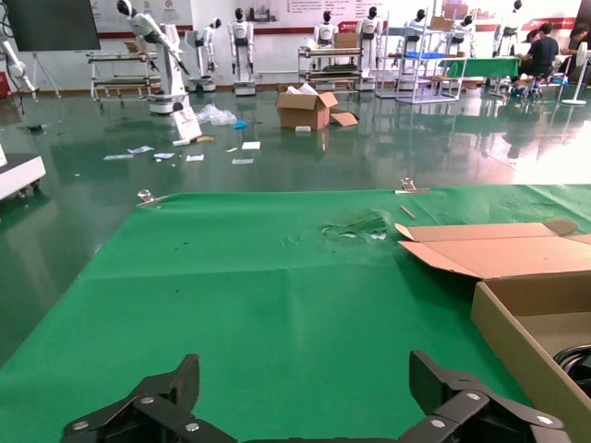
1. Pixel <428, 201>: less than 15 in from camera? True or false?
False
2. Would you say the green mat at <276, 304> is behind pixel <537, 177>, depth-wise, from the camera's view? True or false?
False
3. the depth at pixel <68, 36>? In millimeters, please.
4557 mm
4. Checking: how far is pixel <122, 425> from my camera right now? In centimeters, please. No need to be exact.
11 cm
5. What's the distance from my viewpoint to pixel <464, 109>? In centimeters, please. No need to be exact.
471 cm
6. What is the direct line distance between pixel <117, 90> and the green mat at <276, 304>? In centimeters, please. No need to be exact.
608 cm
